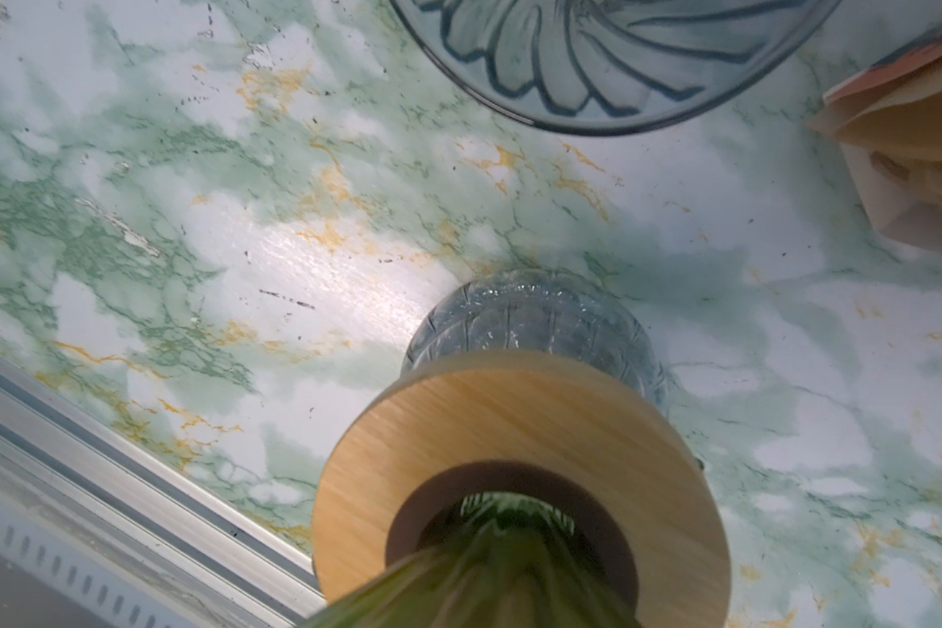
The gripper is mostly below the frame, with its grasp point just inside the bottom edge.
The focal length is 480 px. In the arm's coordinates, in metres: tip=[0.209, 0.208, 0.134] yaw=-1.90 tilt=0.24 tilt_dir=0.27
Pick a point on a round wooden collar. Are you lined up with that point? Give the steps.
Round wooden collar: pixel (534, 409)
Spot straight below the gripper: (539, 369)
Offset right in the image ≈ 0.005 m
Offset up in the image ≈ 0.031 m (measured parallel to the ground, though from here the point appears below the landing spot)
Image right, in the arm's axes = (cos(yaw), sin(yaw)) = (cos(-1.90), sin(-1.90)) = (-0.323, -0.946)
Image up, in the arm's axes = (-sin(yaw), cos(yaw)) = (0.946, -0.323)
Move = offset right × image right + offset up × image up = 0.005 × (-0.323, -0.946) + 0.031 × (0.946, -0.323) = (0.028, -0.015) m
Goal = tip + move = (0.209, 0.208) + (0.028, -0.015) = (0.237, 0.193) m
Length of the move = √(0.028² + (-0.015)²) = 0.032 m
Lined up (within 0.02 m)? 0.032 ≥ 0.02, so no
